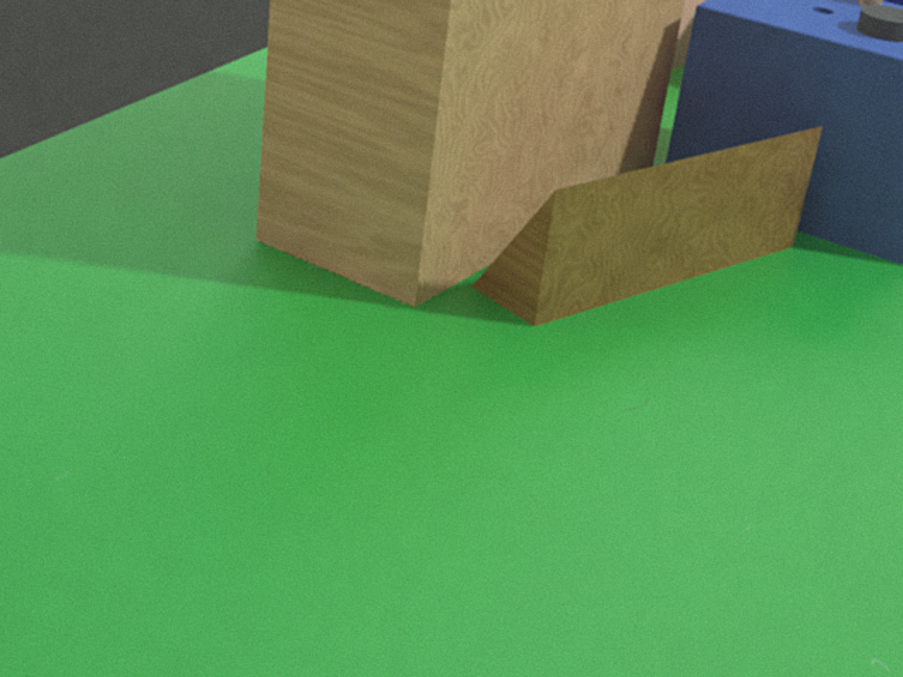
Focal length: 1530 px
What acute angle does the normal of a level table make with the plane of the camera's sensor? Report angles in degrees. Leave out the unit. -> 29
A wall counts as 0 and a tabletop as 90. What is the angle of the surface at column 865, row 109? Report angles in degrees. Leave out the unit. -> 0
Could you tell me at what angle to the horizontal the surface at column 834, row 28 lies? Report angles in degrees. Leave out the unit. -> 0
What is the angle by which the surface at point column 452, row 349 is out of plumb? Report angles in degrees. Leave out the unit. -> 90
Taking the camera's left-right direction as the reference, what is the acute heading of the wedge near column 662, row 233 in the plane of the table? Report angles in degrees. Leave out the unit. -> 40
